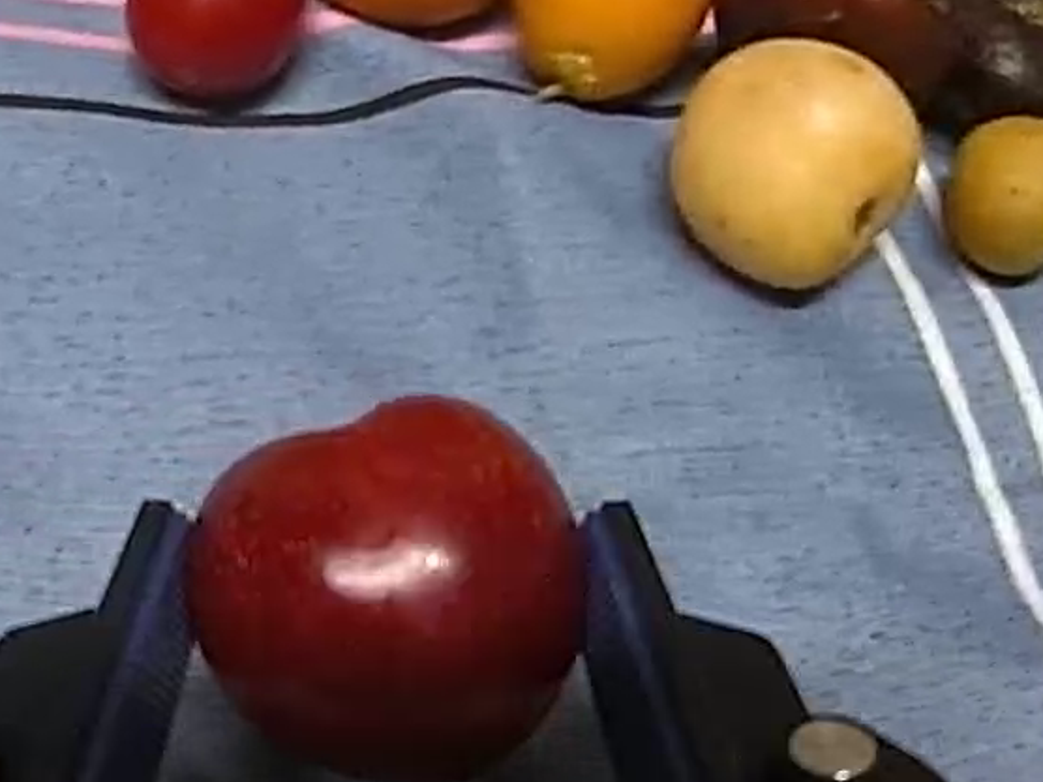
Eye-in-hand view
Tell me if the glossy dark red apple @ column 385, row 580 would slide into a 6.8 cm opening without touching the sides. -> Yes.
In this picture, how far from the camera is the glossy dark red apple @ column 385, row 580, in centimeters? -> 10.2 cm.
